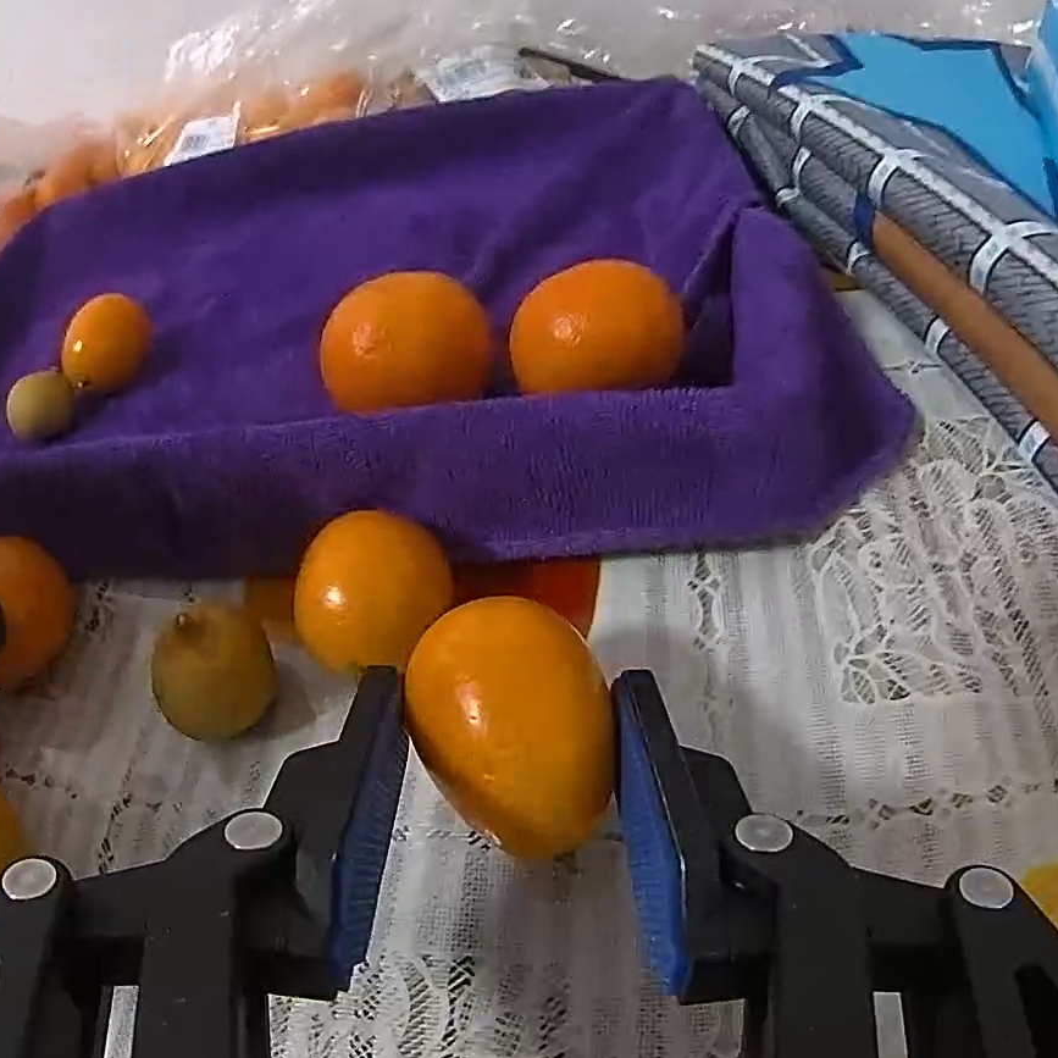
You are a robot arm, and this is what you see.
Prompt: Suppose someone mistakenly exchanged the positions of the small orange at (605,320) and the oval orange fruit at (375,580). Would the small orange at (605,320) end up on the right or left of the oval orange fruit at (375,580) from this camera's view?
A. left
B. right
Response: A

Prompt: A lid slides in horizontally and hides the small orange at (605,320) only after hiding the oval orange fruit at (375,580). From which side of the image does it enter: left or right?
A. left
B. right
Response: A

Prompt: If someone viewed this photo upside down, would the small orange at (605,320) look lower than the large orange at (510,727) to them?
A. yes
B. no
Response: A

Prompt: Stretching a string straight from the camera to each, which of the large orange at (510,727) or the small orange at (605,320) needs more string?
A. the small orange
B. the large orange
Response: A

